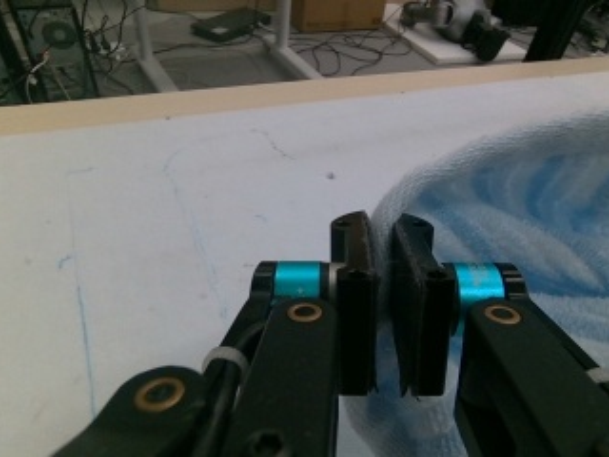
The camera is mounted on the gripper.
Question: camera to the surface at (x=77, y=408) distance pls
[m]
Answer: 0.151 metres

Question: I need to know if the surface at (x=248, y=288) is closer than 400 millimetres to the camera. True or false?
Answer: True

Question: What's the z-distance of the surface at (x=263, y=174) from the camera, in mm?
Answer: 258 millimetres

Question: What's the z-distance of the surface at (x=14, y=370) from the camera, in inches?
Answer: 6.3 inches

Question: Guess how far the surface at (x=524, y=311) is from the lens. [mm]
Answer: 69 millimetres

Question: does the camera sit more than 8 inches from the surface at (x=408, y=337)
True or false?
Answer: False

